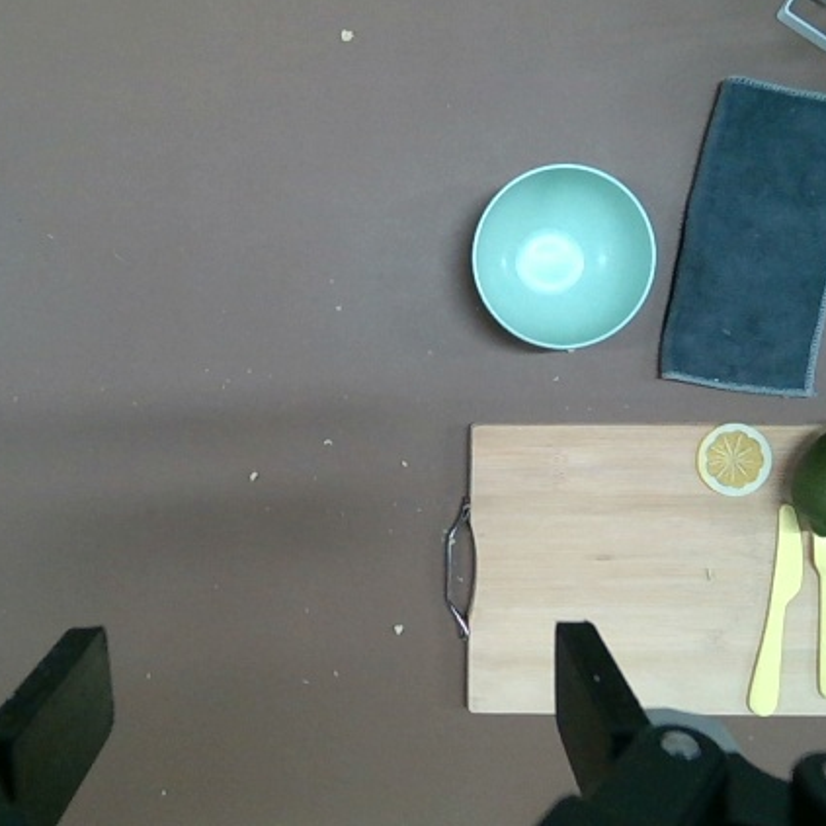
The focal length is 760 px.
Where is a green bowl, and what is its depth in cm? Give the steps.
Location: (565, 258)
Edges: (564, 165), (564, 348)
Size in the image = 348 - 165 = 183 px
True size: about 13.5 cm
Depth = focal length * true size / size in the image = 760 * 13.5 / 183 = 56.1 cm
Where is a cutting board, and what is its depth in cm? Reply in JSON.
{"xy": [600, 528], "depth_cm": 60.1}
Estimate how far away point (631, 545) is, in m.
0.602
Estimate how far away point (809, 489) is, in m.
0.556
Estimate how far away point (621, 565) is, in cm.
60.3
